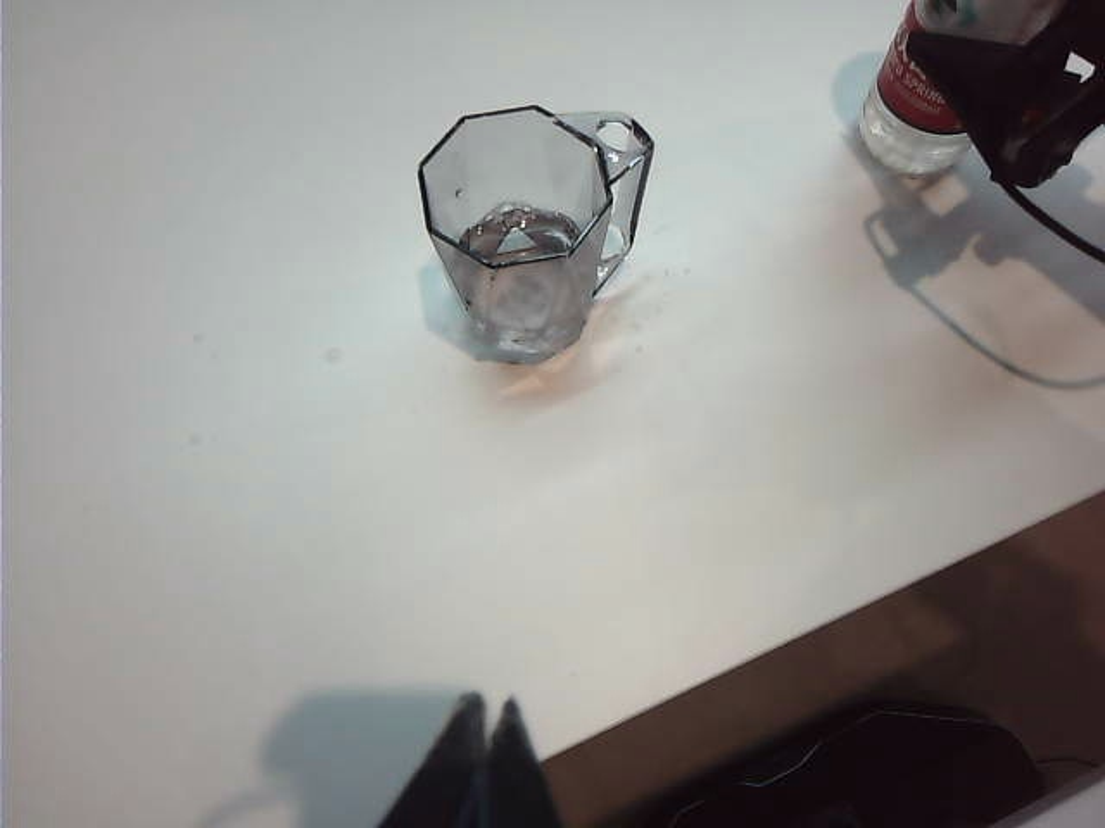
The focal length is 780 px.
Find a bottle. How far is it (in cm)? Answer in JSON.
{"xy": [910, 130], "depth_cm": 41.8}
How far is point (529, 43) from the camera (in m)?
0.486
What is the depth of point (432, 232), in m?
0.314
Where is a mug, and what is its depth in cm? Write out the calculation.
Pixel: (530, 190)
Endpoints: (518, 360), (540, 108)
Size in the image = √((540 − 518)² + (360 − 108)²) = 253 px
Physical size ≈ 12.3 cm
Distance from the camera = focal length × physical size / size in the image = 780 × 12.3 / 253 = 37.9 cm
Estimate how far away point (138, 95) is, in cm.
47.3
